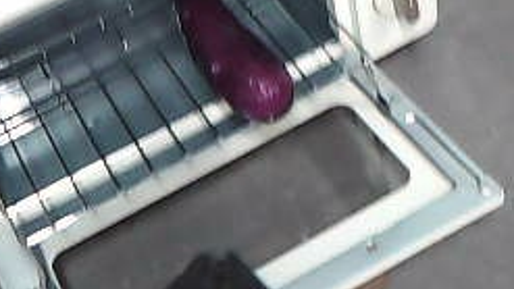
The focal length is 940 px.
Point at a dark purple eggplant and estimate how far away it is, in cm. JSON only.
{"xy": [234, 61], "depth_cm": 58.0}
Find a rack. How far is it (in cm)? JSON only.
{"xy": [82, 115], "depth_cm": 69.0}
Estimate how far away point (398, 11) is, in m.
0.646
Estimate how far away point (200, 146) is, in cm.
64.5
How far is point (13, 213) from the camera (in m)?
0.623
